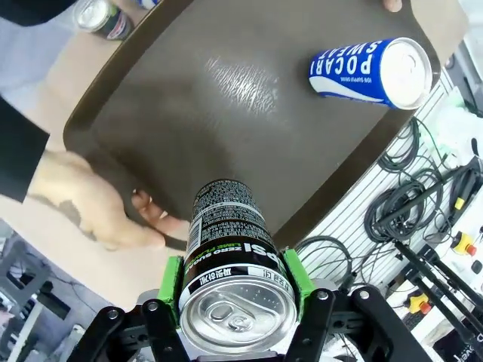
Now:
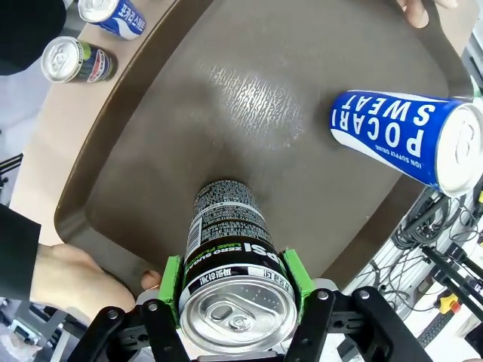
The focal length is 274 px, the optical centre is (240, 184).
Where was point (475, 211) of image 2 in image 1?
[450, 216]
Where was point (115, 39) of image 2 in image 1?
[134, 6]
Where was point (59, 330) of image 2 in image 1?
[33, 301]
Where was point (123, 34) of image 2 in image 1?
[144, 2]
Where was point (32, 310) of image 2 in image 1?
[9, 278]
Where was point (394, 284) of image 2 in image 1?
[365, 277]
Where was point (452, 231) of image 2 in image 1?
[426, 232]
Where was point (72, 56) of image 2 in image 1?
[102, 10]
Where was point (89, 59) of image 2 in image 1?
[114, 17]
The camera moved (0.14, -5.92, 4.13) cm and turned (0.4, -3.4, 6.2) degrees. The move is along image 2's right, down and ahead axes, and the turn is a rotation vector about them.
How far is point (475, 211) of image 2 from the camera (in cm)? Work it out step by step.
Same point in image 1: (450, 216)
Lens distortion: too large to triangulate
Depth ≈ 72.2 cm
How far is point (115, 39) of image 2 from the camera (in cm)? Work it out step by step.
Same point in image 1: (134, 6)
Lens distortion: too large to triangulate
Depth ≈ 35.1 cm
